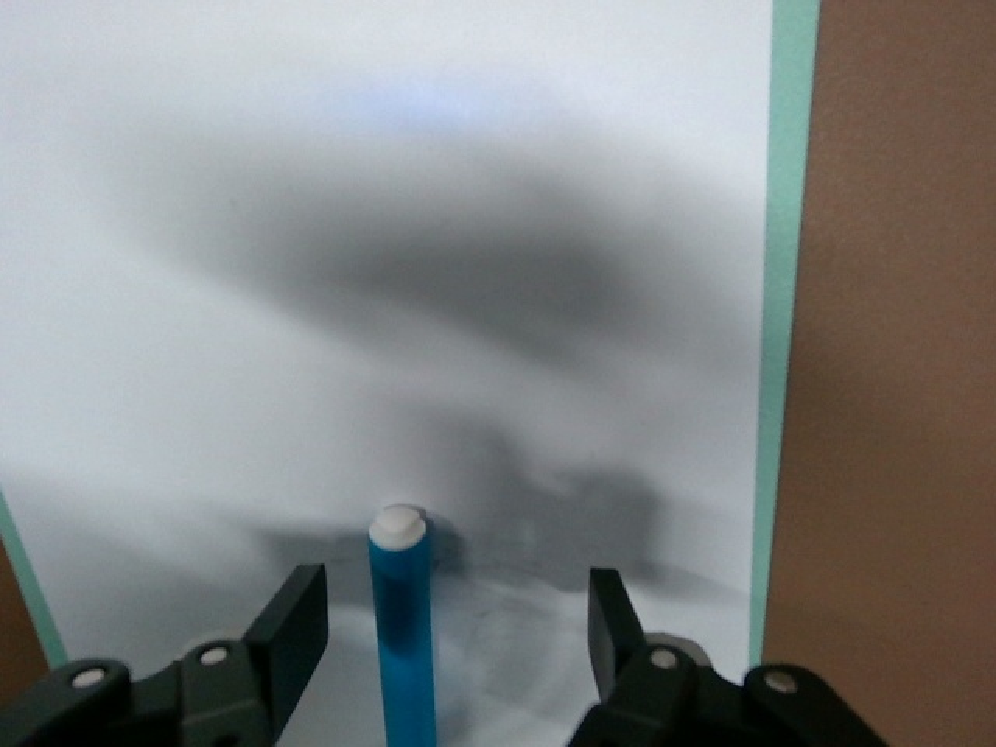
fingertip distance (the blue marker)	2 centimetres.
